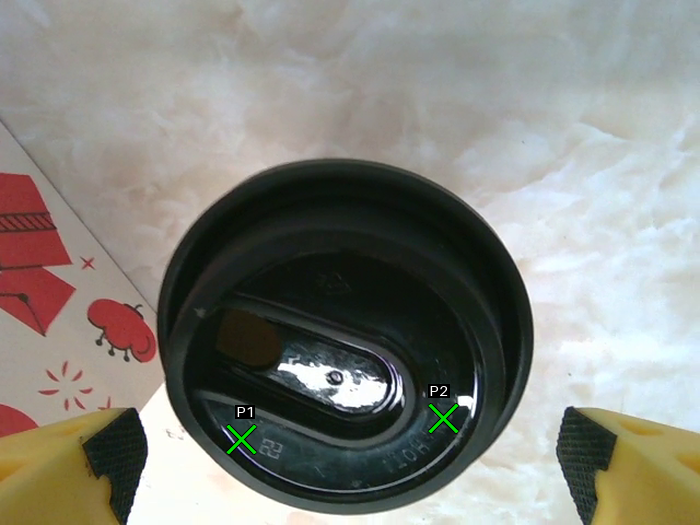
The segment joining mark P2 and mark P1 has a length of 5 cm.
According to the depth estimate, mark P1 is 12 cm from the camera.
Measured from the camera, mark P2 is 11 cm away.
